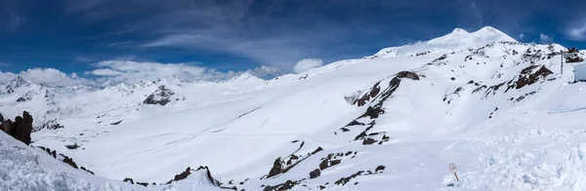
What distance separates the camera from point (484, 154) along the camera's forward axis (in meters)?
24.3

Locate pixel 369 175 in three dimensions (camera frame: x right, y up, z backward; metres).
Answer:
(5.68, -5.97, -26.44)

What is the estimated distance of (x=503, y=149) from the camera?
2373cm

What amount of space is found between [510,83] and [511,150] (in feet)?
139

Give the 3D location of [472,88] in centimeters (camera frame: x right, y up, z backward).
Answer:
(3593, 147, -7156)

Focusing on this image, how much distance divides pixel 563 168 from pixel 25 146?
1099 inches

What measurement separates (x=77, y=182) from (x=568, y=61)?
223 feet

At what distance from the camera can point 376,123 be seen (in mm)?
66250

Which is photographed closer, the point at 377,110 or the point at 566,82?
the point at 566,82

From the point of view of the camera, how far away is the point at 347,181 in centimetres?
2669

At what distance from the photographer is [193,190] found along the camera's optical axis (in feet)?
65.1

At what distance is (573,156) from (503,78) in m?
67.5

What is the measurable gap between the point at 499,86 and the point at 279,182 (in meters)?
43.9

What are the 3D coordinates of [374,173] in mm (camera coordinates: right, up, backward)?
(6218, -5995, -27219)

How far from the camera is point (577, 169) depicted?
14.1 m

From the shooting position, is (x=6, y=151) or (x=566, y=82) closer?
(x=6, y=151)

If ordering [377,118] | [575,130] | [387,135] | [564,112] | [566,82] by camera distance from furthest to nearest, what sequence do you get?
[377,118], [387,135], [566,82], [564,112], [575,130]

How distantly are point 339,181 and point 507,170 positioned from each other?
1344 centimetres

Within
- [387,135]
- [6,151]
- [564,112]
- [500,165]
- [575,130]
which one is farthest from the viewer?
[387,135]

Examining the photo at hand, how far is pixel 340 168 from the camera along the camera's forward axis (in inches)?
1401

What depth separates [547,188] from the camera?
1417 centimetres

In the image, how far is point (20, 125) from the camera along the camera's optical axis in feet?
93.7

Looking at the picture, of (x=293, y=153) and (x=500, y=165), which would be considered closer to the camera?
(x=500, y=165)
